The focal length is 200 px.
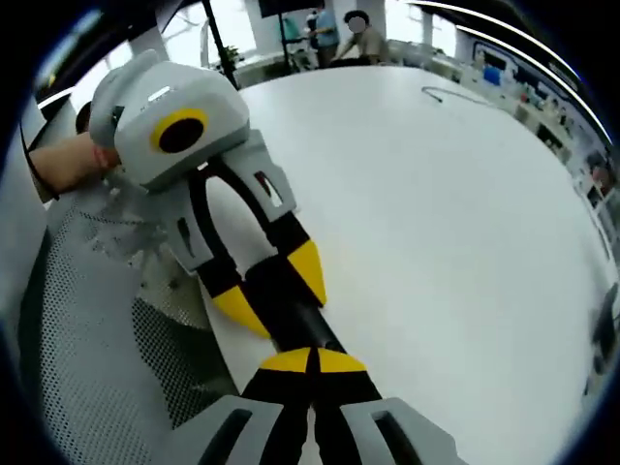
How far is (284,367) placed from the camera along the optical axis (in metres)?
0.08

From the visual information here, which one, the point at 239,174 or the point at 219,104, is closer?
the point at 219,104

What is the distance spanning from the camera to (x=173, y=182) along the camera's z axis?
0.11 meters

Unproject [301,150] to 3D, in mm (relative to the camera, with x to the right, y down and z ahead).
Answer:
(-12, -136, 257)

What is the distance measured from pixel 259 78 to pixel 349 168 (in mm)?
2652

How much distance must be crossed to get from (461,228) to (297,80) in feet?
2.11

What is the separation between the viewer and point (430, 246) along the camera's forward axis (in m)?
0.17

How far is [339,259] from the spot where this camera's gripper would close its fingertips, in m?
0.07

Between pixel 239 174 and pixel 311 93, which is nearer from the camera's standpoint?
pixel 239 174

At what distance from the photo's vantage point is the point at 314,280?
0.445 ft

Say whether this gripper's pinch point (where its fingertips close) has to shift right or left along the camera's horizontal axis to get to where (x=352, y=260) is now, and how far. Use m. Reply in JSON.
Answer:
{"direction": "right", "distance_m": 0.024}

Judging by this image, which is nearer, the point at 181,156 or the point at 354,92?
the point at 181,156

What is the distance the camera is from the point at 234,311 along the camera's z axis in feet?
0.40

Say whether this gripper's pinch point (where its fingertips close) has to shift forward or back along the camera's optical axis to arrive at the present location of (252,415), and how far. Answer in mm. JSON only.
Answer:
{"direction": "back", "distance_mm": 82}

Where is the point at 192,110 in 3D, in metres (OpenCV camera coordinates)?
(-0.050, -0.059, 0.061)

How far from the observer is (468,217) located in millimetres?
177

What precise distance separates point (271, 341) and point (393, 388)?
0.323 ft

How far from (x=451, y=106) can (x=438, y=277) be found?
529mm

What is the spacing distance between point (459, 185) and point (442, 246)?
0.354 feet

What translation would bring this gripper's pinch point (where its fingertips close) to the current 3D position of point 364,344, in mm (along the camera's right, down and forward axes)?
(28, 13, 8)

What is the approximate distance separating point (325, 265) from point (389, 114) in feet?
1.07

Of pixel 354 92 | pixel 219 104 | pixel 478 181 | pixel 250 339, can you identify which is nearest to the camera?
pixel 219 104

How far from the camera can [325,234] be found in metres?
0.18

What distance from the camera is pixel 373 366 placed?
0.416 ft

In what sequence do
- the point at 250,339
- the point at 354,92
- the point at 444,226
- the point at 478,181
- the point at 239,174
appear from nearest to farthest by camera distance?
the point at 239,174 < the point at 250,339 < the point at 444,226 < the point at 478,181 < the point at 354,92

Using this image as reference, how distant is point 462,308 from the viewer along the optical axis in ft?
0.44

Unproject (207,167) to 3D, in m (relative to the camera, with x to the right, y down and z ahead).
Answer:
(-0.067, -0.054, 0.114)
